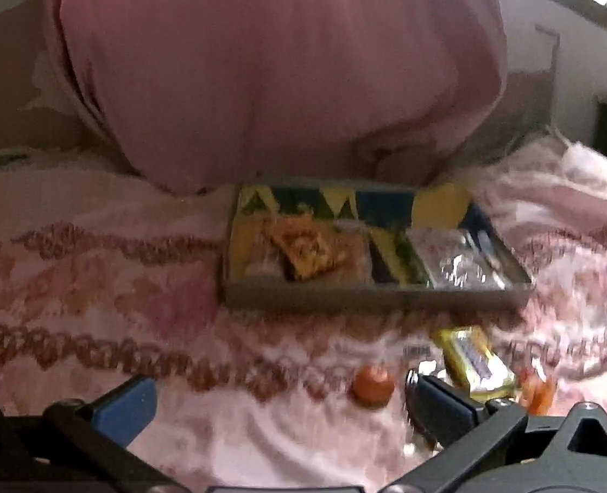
camera to the point at [465, 409] distance pls
around 3.9 in
Camera-to-point at [203, 322] range?
around 14.4 in
The point at [318, 241] — depth?
around 17.4 in
In this picture, how far from the camera is the point at [422, 190]?
around 24.3 in
The point at [23, 313] and the point at [570, 87]: which one is nearer to the camera?
the point at [23, 313]
